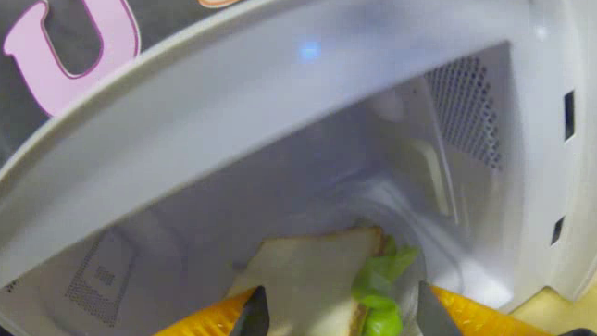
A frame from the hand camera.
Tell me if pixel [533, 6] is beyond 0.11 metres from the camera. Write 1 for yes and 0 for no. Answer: 0
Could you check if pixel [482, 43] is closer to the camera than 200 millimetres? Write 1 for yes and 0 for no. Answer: 1
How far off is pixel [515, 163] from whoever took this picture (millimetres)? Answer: 98 millimetres.
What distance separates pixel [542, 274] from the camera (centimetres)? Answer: 13.3 centimetres.
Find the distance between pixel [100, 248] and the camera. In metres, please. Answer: 0.227 metres.
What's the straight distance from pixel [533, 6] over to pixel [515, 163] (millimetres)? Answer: 73 millimetres.
